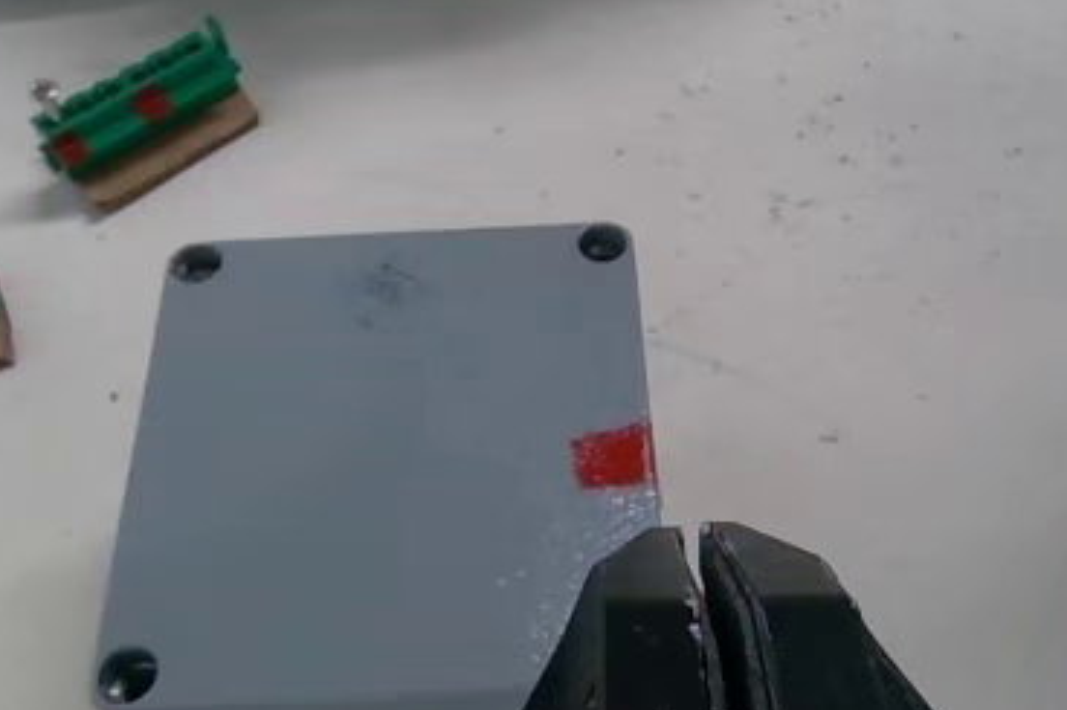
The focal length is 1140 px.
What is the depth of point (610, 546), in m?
0.145
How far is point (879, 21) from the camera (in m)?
0.284
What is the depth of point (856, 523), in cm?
20.7
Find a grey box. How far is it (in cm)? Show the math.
Pixel: (392, 450)
Edge pixels: (116, 539), (655, 516)
Apparent span = √((655 - 116)² + (539 - 516)²) = 539 px
Real span ≈ 7.0 cm
Distance = focal length · real span / apparent span = 1140 · 7.0 / 539 = 14.8 cm
